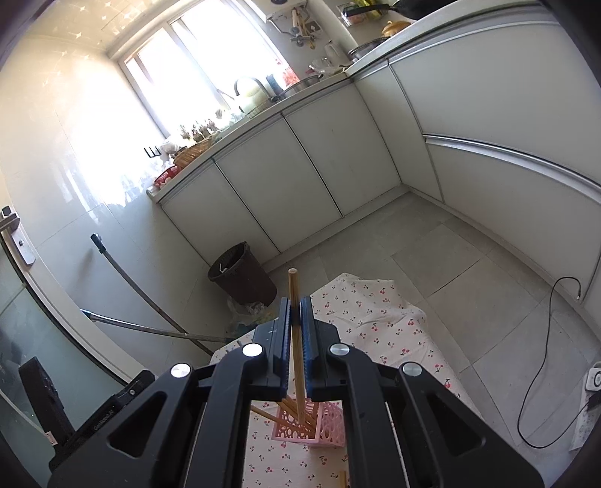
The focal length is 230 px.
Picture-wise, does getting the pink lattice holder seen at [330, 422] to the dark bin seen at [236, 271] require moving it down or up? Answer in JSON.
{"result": "up"}

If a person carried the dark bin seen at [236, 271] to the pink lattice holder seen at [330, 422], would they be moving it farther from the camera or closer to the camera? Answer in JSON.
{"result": "closer"}

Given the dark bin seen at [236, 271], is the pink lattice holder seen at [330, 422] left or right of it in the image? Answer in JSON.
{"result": "right"}

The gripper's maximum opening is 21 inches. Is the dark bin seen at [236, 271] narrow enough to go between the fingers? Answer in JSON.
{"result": true}

